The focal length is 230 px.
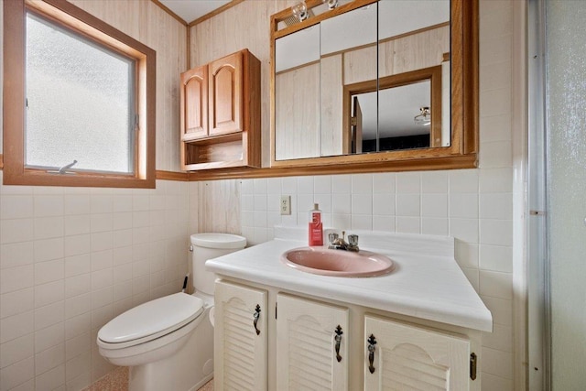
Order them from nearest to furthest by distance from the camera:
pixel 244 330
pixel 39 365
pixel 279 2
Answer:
1. pixel 244 330
2. pixel 39 365
3. pixel 279 2

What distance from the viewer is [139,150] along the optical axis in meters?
1.61

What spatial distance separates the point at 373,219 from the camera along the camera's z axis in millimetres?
1203

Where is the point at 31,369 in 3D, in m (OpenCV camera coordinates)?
(-1.24, 0.83, 1.11)

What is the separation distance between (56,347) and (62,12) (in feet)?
5.68

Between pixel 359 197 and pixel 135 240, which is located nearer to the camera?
pixel 359 197

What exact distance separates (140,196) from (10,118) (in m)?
0.67

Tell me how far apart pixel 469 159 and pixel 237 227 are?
1.39 m

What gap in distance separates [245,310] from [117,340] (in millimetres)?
616

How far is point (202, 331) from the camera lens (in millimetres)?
1348

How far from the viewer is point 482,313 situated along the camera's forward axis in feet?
1.83

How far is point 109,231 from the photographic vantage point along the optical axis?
1.41 m

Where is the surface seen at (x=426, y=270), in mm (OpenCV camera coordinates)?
(494, 278, 863)

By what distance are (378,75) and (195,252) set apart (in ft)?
4.93

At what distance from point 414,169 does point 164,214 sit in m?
1.66

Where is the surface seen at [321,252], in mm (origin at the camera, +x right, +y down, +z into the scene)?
(142, 280, 1150)

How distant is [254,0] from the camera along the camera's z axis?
5.25 ft

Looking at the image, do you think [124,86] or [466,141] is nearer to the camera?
[466,141]

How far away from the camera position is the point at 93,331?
133 cm

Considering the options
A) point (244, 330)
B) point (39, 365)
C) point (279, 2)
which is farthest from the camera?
point (279, 2)

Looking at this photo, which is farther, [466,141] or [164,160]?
[164,160]

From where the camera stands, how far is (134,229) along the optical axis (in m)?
1.53

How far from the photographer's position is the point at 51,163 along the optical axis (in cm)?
125
